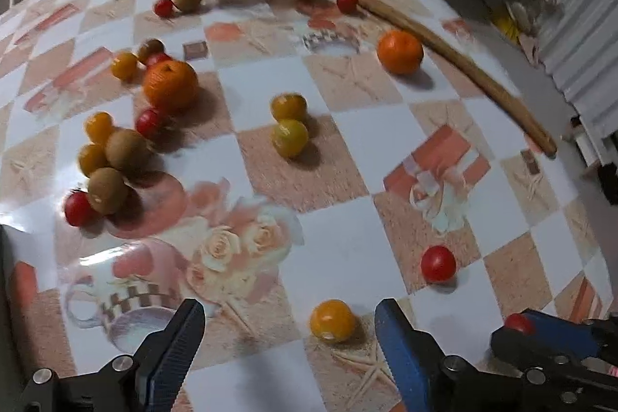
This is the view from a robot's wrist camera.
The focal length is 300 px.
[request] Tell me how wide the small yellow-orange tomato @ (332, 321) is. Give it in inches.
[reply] 0.9 inches
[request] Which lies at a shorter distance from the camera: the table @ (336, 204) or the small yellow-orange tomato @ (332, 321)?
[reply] the small yellow-orange tomato
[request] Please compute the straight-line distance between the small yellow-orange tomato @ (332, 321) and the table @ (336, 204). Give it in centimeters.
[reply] 6.7 centimeters
